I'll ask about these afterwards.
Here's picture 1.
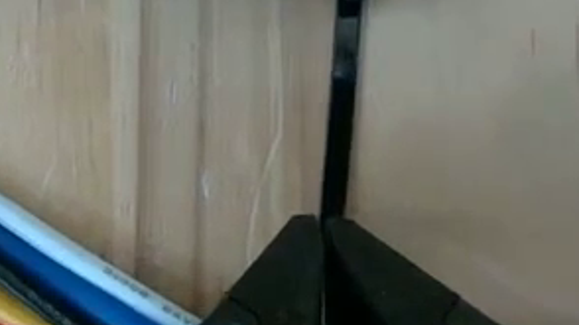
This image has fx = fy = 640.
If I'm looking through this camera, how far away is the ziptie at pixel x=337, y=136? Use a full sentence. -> The distance between the lens and the ziptie at pixel x=337, y=136 is 11.4 centimetres.
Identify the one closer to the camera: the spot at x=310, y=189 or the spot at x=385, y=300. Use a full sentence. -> Out of the spot at x=310, y=189 and the spot at x=385, y=300, closest to the camera is the spot at x=385, y=300.
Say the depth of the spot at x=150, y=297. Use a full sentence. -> The estimated depth of the spot at x=150, y=297 from the camera is 11.3 centimetres.
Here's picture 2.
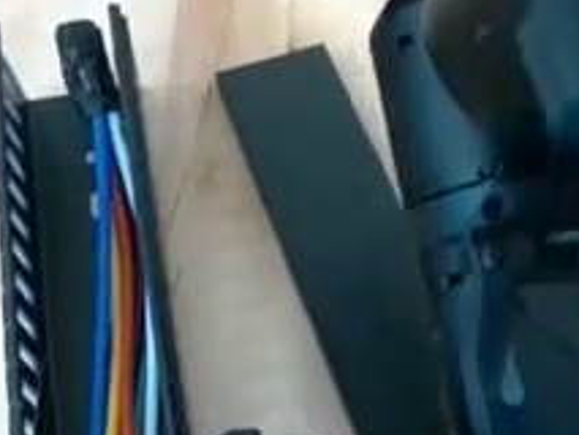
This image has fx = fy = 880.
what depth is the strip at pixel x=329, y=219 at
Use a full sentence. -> Looking through the camera, the strip at pixel x=329, y=219 is about 34.8 centimetres away.
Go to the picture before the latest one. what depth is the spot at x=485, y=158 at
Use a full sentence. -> Relative to the camera, the spot at x=485, y=158 sits at a depth of 11.4 centimetres.
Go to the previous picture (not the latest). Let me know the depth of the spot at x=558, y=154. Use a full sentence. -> The distance from the camera to the spot at x=558, y=154 is 11.4 centimetres.
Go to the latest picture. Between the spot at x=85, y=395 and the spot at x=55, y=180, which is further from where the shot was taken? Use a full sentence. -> Comparing the spot at x=85, y=395 and the spot at x=55, y=180, the more distant object is the spot at x=55, y=180.
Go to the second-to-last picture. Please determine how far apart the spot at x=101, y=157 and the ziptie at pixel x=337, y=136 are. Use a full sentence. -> The distance separating the spot at x=101, y=157 and the ziptie at pixel x=337, y=136 is roughly 4.3 centimetres.
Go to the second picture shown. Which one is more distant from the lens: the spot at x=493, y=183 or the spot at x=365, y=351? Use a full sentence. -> Between the spot at x=493, y=183 and the spot at x=365, y=351, the greater distance from the camera belongs to the spot at x=365, y=351.
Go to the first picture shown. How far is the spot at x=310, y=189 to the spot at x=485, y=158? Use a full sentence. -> The Euclidean distance from the spot at x=310, y=189 to the spot at x=485, y=158 measures 3.2 centimetres.
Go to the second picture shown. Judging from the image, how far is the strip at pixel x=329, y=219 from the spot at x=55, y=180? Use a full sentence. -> In the real scene, the strip at pixel x=329, y=219 and the spot at x=55, y=180 are separated by 11.4 centimetres, point to point.
